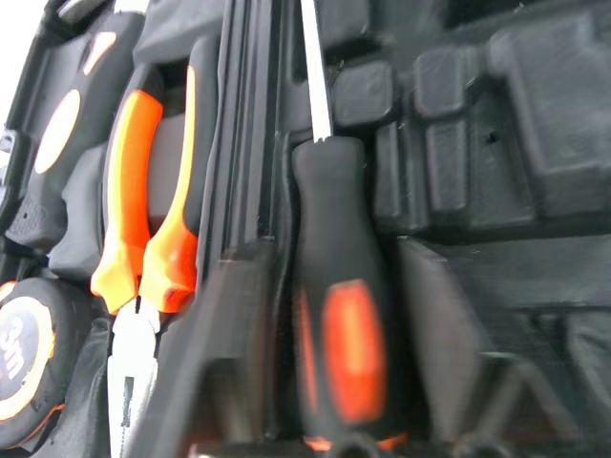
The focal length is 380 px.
> Which is further into the scene, the surface at column 367, row 101 or the surface at column 117, row 279?
the surface at column 117, row 279
> Any idea how far the surface at column 367, row 101 is from the surface at column 117, row 279? Measure in millimeters. A rough figure will do.
roughly 95 mm
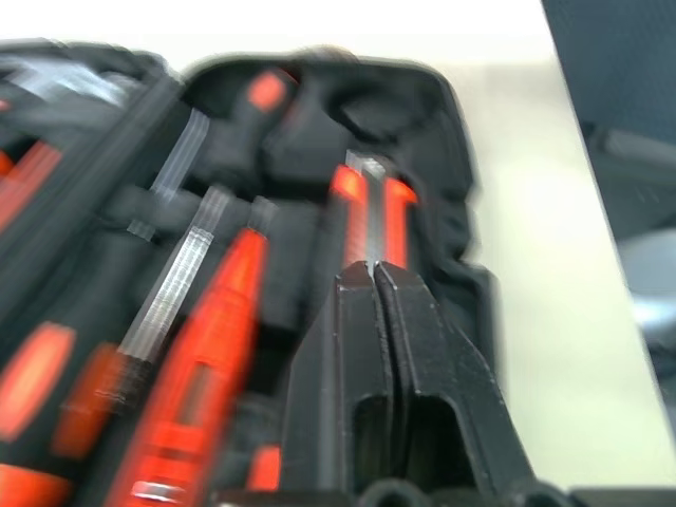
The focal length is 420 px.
> Which is further into the scene, the surface at column 185, row 146 or the surface at column 468, row 219?
the surface at column 185, row 146
> Any idea how far the surface at column 388, row 211 is from the surface at column 185, row 146? Measure in millimeters. A rough figure will do.
roughly 99 mm
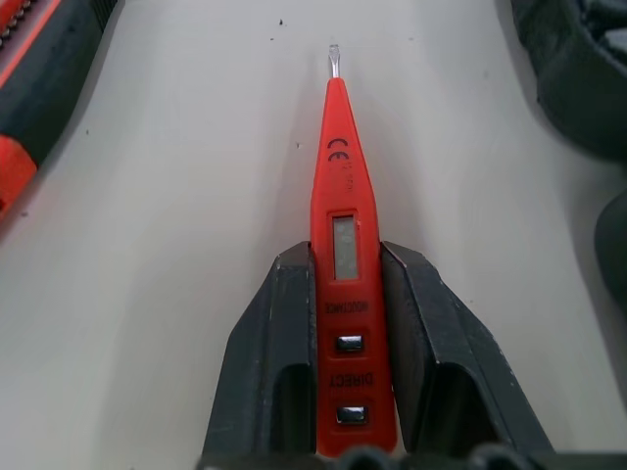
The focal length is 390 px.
> Any idea how far the surface at column 320, row 247 is from the surface at column 14, row 19? Measure in millimeters. A rough figure will do.
roughly 112 mm
